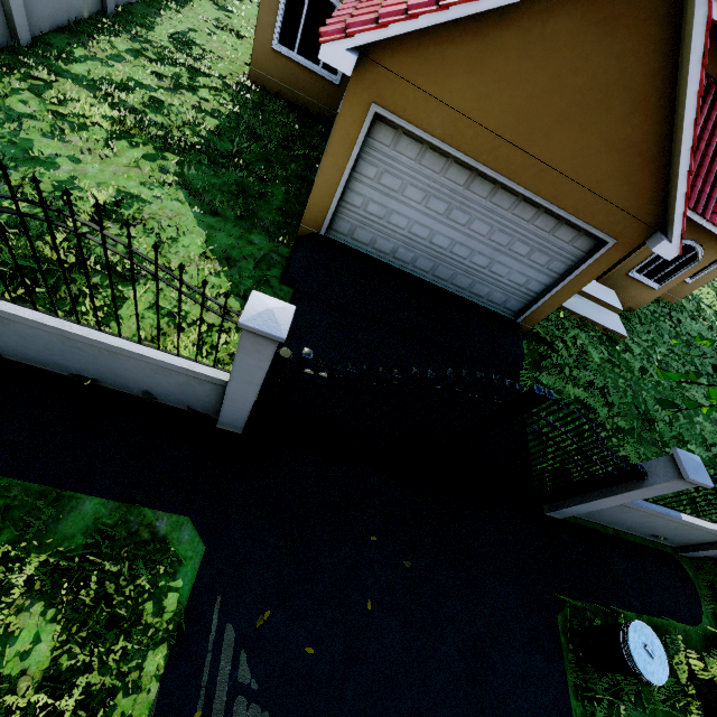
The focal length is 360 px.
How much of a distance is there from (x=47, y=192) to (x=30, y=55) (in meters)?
4.24

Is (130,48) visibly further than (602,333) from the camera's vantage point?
No

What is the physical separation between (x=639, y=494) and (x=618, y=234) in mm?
4624

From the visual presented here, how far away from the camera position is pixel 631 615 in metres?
6.14

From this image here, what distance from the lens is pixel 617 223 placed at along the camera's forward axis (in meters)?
6.57

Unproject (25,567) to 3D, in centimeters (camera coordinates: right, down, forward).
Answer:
(-327, 205, 352)

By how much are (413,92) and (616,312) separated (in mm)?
10314

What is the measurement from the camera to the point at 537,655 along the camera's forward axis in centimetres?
513

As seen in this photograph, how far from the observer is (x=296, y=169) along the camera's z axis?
898 centimetres

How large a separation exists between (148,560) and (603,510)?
23.4 feet

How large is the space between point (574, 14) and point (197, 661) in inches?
344

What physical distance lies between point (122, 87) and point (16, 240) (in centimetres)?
518

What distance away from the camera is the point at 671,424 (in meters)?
10.2

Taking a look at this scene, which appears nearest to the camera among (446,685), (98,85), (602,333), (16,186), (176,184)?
(446,685)

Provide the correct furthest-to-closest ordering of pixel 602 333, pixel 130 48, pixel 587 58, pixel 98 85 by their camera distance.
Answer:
pixel 602 333
pixel 130 48
pixel 98 85
pixel 587 58

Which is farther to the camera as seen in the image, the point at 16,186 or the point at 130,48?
the point at 130,48

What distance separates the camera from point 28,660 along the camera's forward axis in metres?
3.28

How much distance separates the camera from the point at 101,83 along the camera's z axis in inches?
307

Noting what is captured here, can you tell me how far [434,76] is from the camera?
17.1ft

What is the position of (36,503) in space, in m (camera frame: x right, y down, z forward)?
(-3.45, 1.55, 3.84)

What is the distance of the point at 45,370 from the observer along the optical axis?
4.54m

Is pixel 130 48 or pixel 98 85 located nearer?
pixel 98 85

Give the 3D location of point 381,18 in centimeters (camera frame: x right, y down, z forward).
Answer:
(30, -439, 463)
